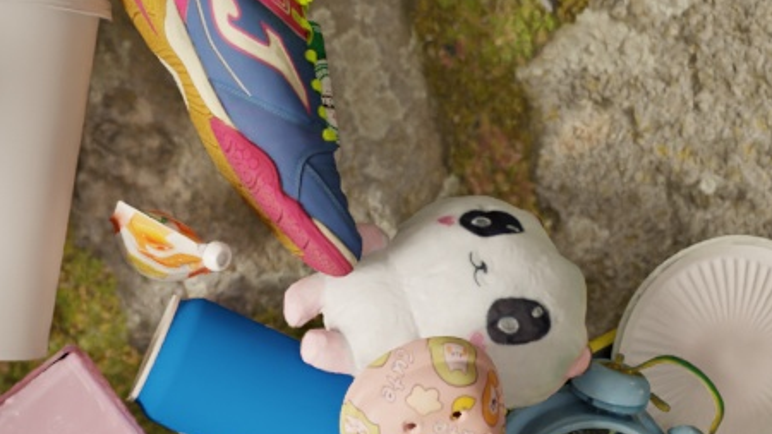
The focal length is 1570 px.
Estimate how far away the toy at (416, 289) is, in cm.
92.6
